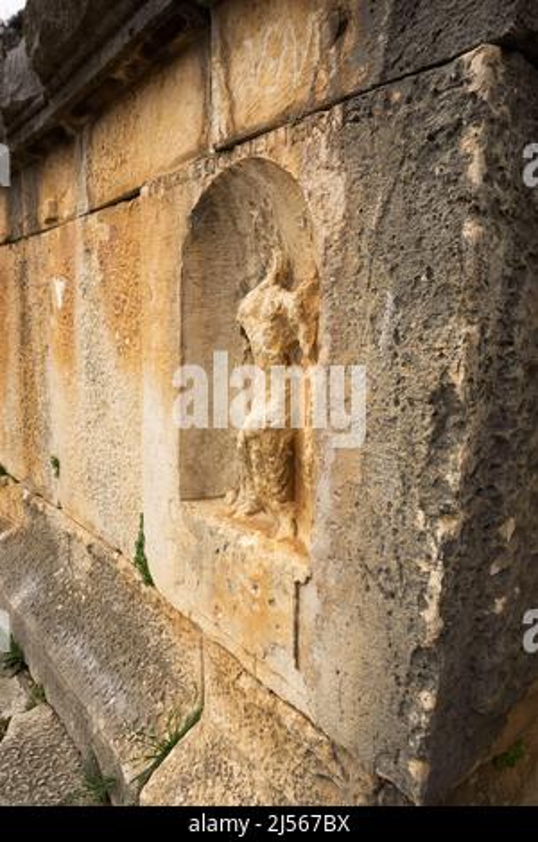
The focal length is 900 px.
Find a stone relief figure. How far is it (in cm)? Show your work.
Location: (269, 348)
Endpoints: (277, 538), (284, 255)
Apparent span = √((284 - 277)² + (538 - 255)²) = 283 px
Actual span ≈ 65.5 cm
Distance = focal length · actual span / apparent span = 900 · 65.5 / 283 = 208.3 cm
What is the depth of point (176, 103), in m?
2.348
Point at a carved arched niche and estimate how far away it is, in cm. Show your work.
Location: (216, 301)
Endpoints: (241, 520), (248, 162)
Apparent span = √((248 - 241)² + (520 - 162)²) = 358 px
Actual span ≈ 91.1 cm
Distance = focal length · actual span / apparent span = 900 · 91.1 / 358 = 229.0 cm
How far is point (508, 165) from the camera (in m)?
1.617
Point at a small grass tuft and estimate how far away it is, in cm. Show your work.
Location: (165, 742)
Endpoints: (133, 781), (199, 706)
Apparent span = √((199 - 133)² + (781 - 706)²) = 100 px
Actual span ≈ 25.5 cm
Distance = focal length · actual span / apparent span = 900 · 25.5 / 100 = 229.5 cm
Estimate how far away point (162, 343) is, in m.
2.403
